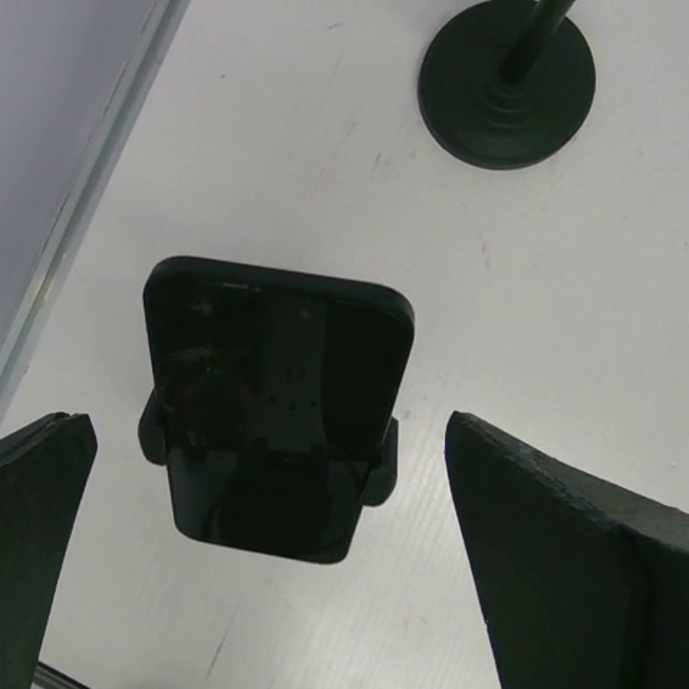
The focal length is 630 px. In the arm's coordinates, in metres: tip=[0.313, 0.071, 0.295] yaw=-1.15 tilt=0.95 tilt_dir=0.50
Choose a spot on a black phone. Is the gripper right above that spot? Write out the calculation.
Black phone: pixel (272, 409)
Spot straight below the gripper: (278, 421)
Error right in the picture ≈ -0.002 m
Error up in the picture ≈ 0.004 m
Picture right, in the arm's axes = (cos(yaw), sin(yaw)) = (cos(-1.15), sin(-1.15)) = (0.408, -0.913)
Picture up, in the arm's axes = (-sin(yaw), cos(yaw)) = (0.913, 0.408)
Move = error right · picture right + error up · picture up = -0.002 · (0.408, -0.913) + 0.004 · (0.913, 0.408) = (0.003, 0.003) m
Target = tip + move = (0.313, 0.071) + (0.003, 0.003) = (0.316, 0.074) m
Length of the move = √(0.003² + 0.003²) = 0.004 m
Lined up (within 0.02 m)? 0.004 < 0.02, so yes
